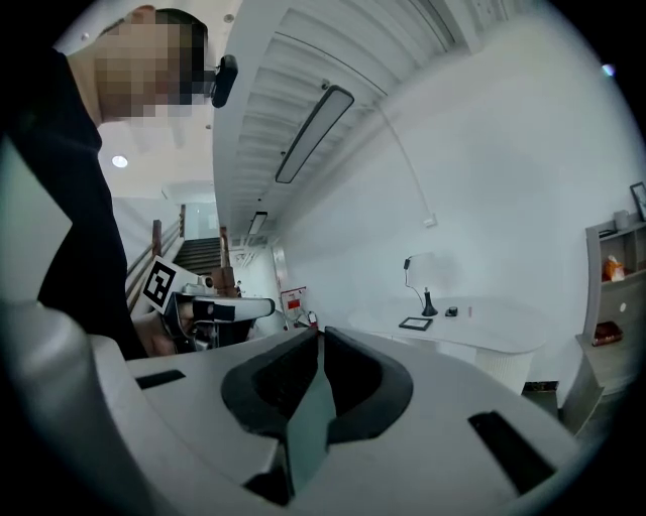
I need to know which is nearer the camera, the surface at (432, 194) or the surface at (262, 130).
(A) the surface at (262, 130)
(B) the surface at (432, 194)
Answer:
B
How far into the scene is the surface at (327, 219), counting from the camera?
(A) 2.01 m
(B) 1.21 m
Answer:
A
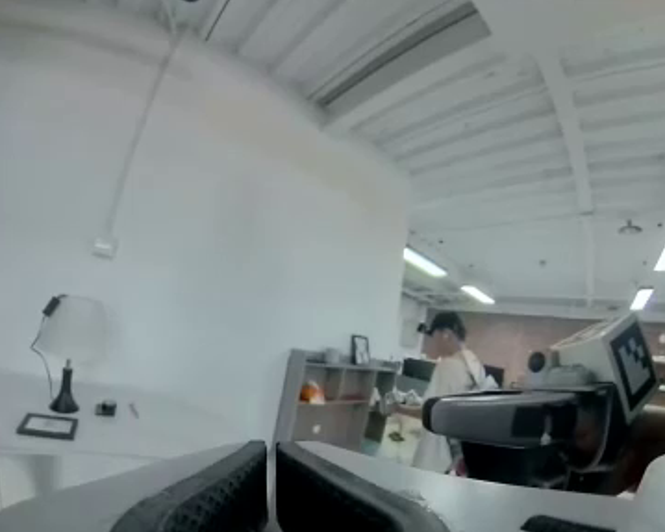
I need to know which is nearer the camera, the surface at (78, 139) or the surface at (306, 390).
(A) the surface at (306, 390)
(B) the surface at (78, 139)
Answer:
B
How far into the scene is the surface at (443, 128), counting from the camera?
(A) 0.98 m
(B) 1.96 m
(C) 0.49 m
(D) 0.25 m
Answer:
B
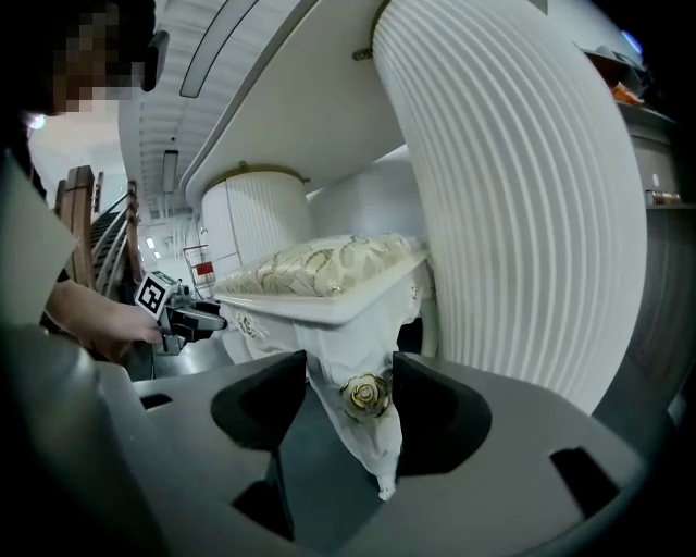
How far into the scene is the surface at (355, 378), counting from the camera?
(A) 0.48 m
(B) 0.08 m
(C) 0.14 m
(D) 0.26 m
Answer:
B
